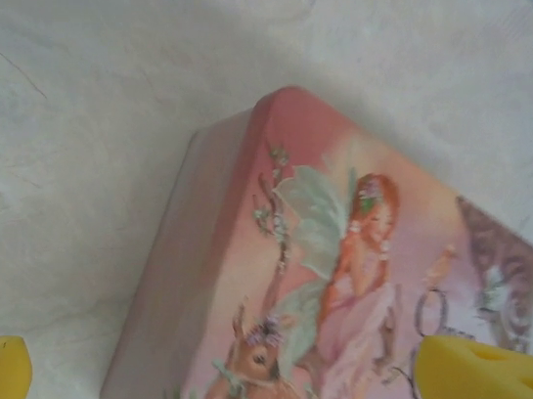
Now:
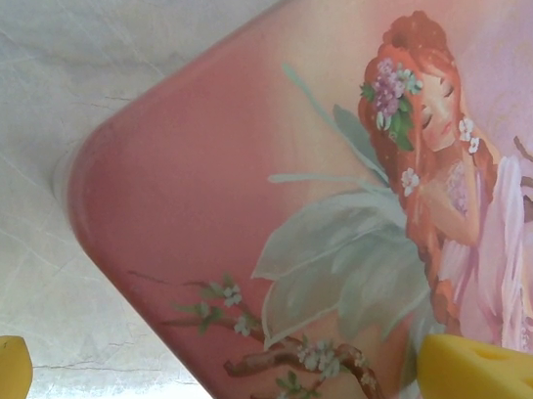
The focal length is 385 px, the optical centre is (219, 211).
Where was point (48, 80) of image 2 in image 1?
hidden
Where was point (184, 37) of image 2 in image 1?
[105, 286]
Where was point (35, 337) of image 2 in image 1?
out of view
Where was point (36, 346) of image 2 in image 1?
out of view
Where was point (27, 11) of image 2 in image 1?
out of view
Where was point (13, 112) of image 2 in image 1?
out of view
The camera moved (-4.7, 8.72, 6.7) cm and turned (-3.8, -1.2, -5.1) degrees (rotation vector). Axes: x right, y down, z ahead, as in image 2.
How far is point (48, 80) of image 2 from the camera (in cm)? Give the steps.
Match in image 1: hidden, so can't triangulate
Depth by eye ~ 12.5 cm
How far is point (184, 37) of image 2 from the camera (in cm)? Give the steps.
Match in image 1: (105, 286)
Lens distortion: small
With the camera's turn undone = (105, 286) rotated by (3.8, 1.2, 5.1) degrees = (110, 250)
Disparity in y = 250 - 37 = 213 px
Pixels from centre = 250 - 211 = 39 px
Depth = (focal length * move down - pixels from centre * move ahead) / disparity = (385 * 8.72 - 39 * 6.7) / 213 = (3357.2 - 261.3) / 213 = 3095.9 / 213 = 14.5 cm
